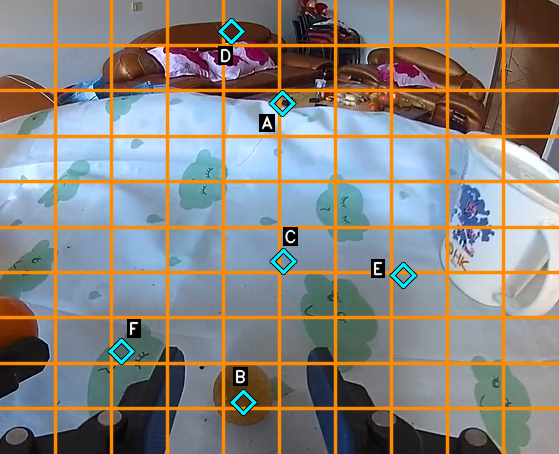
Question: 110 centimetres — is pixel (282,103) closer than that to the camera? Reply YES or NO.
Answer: NO

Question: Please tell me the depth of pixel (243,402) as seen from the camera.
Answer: 11.6 centimetres

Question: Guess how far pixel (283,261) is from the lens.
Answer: 21.1 centimetres

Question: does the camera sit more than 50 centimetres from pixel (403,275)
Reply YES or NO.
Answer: NO

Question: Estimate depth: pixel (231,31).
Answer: 273.9 centimetres

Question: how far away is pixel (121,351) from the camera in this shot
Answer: 14.5 centimetres

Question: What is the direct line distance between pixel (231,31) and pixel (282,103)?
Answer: 177.6 centimetres

